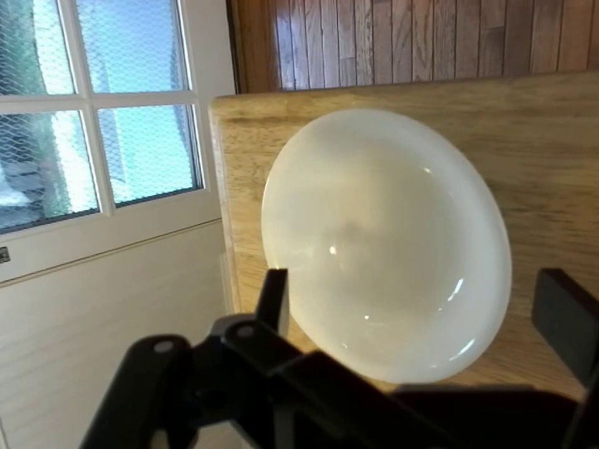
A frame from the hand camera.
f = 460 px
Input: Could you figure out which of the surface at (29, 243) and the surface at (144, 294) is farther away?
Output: surface at (144, 294)
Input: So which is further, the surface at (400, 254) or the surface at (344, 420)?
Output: surface at (400, 254)
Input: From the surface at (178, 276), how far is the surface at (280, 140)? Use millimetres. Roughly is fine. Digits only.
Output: 1177
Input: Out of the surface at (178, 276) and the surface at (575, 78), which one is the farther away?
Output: surface at (178, 276)
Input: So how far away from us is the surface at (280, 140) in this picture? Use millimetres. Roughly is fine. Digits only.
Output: 275
